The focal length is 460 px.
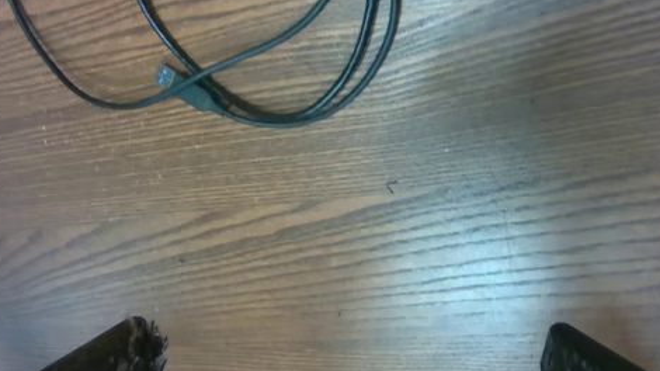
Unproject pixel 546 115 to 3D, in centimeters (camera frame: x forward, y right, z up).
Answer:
(21.7, 10.7, 3.4)

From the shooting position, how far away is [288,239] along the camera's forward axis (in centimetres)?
30.5

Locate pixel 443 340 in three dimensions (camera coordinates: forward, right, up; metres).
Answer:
(0.296, 0.074, -0.102)

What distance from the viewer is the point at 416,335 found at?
0.990 ft

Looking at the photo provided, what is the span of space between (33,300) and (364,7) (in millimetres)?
413

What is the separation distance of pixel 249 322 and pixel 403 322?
0.122 metres

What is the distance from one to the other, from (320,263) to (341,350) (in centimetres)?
7.4

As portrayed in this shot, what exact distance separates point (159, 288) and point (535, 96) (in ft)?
1.016

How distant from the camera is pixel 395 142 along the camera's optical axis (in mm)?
251

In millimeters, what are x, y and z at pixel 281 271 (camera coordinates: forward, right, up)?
(320, -33, -60)

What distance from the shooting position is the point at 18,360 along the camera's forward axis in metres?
0.497

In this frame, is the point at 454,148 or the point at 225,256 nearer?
the point at 454,148

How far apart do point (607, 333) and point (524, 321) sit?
4.6cm

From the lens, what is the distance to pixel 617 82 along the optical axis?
200 mm

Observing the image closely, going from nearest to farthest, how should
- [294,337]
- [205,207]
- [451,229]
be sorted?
[451,229]
[205,207]
[294,337]

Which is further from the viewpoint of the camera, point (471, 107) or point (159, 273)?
point (159, 273)

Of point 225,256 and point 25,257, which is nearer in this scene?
point 225,256

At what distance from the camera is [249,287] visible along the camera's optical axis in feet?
1.106

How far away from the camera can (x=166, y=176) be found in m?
0.319

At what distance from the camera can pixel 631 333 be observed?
0.814 feet

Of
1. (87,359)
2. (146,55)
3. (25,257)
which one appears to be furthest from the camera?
(25,257)

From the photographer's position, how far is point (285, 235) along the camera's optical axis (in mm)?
305

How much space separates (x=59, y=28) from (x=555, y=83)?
0.979ft
